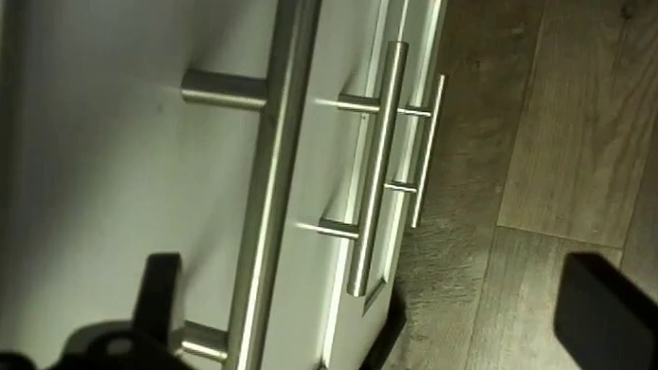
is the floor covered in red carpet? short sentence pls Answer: No, the floor is brown wood-look planks, not red carpet.
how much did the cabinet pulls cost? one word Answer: Unknown
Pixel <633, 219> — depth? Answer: Pixel <633, 219> has a depth from the camera of 905 mm.
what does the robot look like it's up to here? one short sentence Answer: It seems to be moving in to grab a handle on the cabinet front, maybe to open it.
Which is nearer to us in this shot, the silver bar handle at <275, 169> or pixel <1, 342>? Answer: Checking the silver bar handle at <275, 169> against pixel <1, 342>, the one with less depth is pixel <1, 342>.
